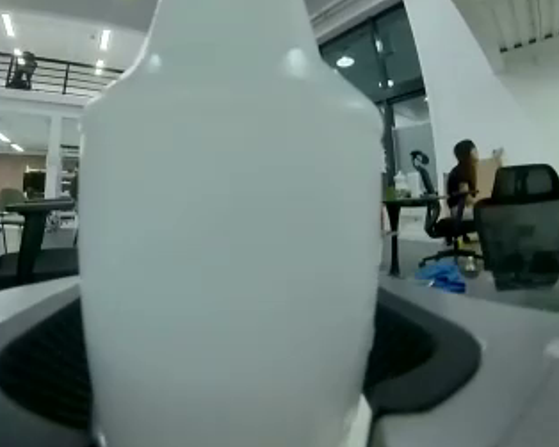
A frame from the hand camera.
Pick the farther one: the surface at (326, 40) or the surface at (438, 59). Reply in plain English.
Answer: Out of the surface at (326, 40) and the surface at (438, 59), the one further from the camera is the surface at (326, 40).
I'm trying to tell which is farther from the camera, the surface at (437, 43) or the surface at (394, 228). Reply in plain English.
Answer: In terms of distance to the camera, between the surface at (437, 43) and the surface at (394, 228) the larger belongs to the surface at (437, 43).
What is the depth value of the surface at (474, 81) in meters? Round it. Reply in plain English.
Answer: Along the camera's viewing axis, the surface at (474, 81) is 3.4 meters out.
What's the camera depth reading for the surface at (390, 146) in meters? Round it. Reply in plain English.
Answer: Relative to the camera, the surface at (390, 146) sits at a depth of 4.9 meters.
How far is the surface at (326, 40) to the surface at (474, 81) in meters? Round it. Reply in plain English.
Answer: The vector from the surface at (326, 40) to the surface at (474, 81) has a length of 3.4 meters.
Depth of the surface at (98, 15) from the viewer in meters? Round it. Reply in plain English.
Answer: The picture puts the surface at (98, 15) at a depth of 4.0 meters.
